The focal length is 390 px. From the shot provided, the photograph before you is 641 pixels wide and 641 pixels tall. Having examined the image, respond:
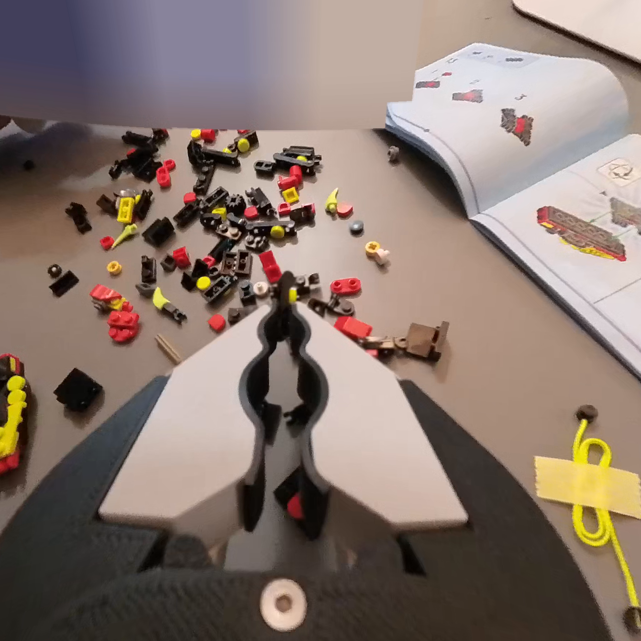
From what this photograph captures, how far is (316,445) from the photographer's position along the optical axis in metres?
0.076

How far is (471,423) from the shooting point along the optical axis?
167 mm

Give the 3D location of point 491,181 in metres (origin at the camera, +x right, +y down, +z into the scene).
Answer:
(0.089, -0.073, 0.218)

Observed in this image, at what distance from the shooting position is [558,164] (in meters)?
0.227

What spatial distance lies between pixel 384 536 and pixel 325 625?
19mm

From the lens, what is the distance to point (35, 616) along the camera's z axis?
0.046 metres

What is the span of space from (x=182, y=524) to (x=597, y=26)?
377 mm

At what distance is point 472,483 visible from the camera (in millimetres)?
71

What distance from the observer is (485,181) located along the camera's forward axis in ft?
0.712

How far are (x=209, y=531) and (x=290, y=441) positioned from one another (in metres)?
0.107

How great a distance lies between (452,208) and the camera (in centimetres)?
22.6

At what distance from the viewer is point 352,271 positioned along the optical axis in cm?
21.1

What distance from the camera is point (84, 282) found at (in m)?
0.226

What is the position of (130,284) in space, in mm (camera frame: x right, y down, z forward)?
(-114, -21, 222)

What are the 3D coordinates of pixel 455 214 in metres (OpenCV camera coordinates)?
(0.072, -0.057, 0.223)

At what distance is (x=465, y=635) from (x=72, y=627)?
0.048 metres
